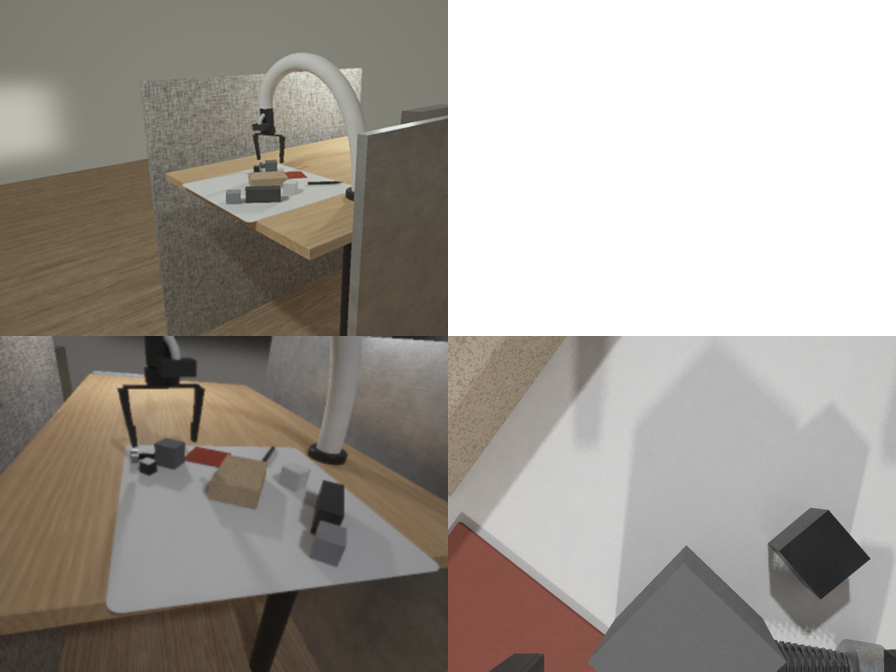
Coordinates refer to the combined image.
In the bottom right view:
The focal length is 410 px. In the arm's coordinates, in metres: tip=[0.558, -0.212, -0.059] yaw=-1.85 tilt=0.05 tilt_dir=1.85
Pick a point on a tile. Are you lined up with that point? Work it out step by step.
Tile: at (507, 613)
Spot straight below the gripper: (708, 627)
Gap right in the image: about -0.082 m
Gap up in the image: about 0.006 m
Image right, in the arm's axes = (cos(yaw), sin(yaw)) = (cos(-1.85), sin(-1.85)) = (-0.276, -0.961)
Image up, in the arm's axes = (-sin(yaw), cos(yaw)) = (0.961, -0.276)
Move = gap right * image right + gap up * image up = -0.082 * (-0.276, -0.961) + 0.006 * (0.961, -0.276) = (0.028, 0.077) m
Goal = tip + move = (0.558, -0.212) + (0.028, 0.077) = (0.586, -0.135) m
Distance to move = sqrt(0.028^2 + 0.077^2) = 0.082 m
Lined up (within 0.02 m)? 0.082 >= 0.02, so no
